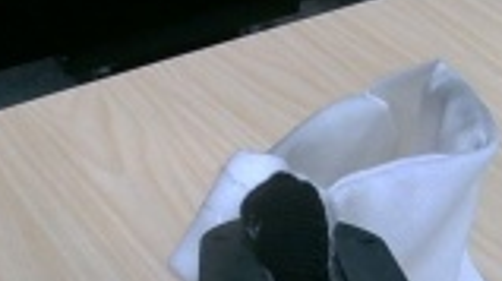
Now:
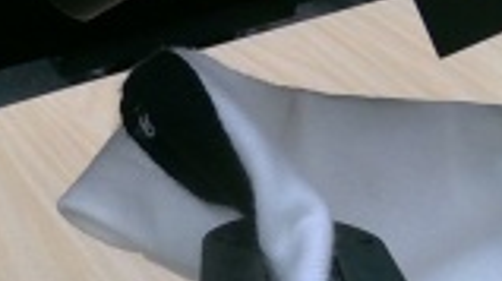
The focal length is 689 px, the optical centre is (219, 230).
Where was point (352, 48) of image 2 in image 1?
[328, 52]
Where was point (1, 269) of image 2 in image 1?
out of view
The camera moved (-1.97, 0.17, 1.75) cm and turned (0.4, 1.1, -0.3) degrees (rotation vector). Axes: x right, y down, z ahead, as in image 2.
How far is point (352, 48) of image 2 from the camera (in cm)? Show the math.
Match in image 1: (328, 52)
Lens distortion: small
With the camera's turn undone = (328, 52) rotated by (-0.4, -1.1, 0.3) degrees = (315, 58)
Disparity in x = 315 - 352 = -37 px
Pixels from centre = 315 - 219 = 96 px
Depth = (focal length * move right - pixels from centre * move ahead) / disparity = (689 * (-1.97) - 96 * 1.75) / (-37) = (-1357.33 - 168) / (-37) = -1525.33 / (-37) = 41.2 cm
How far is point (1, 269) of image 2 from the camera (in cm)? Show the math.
Match in image 1: out of view, so can't triangulate
Depth ≈ 28.7 cm
